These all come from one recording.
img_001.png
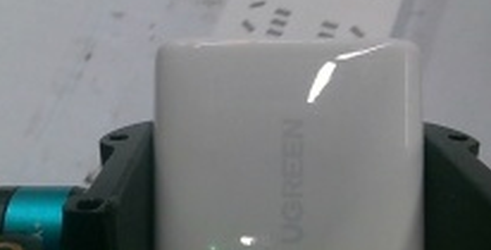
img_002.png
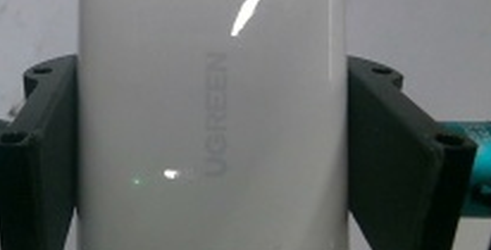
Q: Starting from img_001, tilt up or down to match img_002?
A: down
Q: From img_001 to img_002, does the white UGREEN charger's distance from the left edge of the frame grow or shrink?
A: shrink
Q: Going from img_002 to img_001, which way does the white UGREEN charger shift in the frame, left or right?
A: right
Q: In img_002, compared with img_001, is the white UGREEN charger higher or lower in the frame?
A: higher
